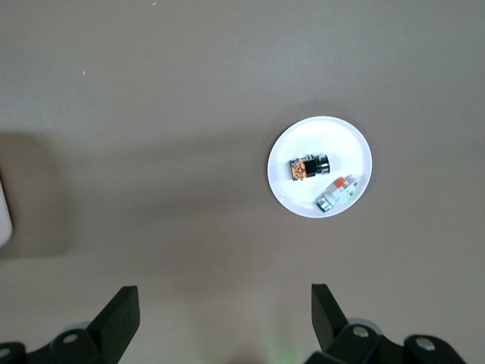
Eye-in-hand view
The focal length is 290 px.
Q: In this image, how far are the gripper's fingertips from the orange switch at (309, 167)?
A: Around 379 mm.
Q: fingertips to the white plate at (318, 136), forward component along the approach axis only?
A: Around 366 mm.
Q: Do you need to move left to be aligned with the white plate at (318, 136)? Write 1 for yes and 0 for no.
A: 0
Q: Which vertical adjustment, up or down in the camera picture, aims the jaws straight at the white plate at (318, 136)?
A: Up.
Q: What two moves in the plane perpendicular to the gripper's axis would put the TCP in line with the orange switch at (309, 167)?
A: Right: 128 mm and up: 47 mm.
